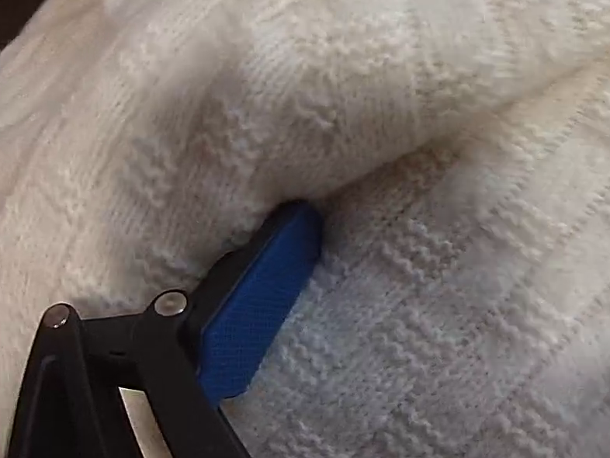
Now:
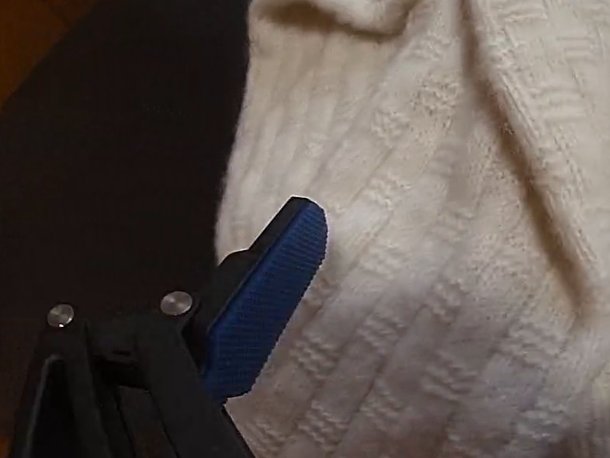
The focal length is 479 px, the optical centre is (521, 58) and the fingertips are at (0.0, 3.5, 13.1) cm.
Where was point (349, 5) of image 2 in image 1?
out of view
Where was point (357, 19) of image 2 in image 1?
[108, 5]
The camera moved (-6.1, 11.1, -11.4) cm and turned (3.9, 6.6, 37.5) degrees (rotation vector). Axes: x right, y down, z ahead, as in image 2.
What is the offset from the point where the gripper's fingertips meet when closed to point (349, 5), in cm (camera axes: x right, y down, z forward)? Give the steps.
Match in image 1: out of view, so can't triangulate
Depth ≈ 23.5 cm
Right of the camera ≈ -8.9 cm
Down from the camera ≈ -2.7 cm
Offset = (right, down, depth) - fingertips = (-8.9, -2.7, 23.5) - (0.0, 3.5, 13.1) = (-8.9, -6.2, 10.4) cm
Between the fingers? no
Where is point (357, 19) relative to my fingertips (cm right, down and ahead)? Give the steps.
Match in image 1: (108, 5)
Lens distortion: too large to triangulate
Depth ≈ 23.1 cm
Right of the camera ≈ -8.3 cm
Down from the camera ≈ -2.0 cm
Offset = (right, down, depth) - fingertips = (-8.3, -2.0, 23.1) - (0.0, 3.5, 13.1) = (-8.3, -5.5, 10.0) cm
Between the fingers? no
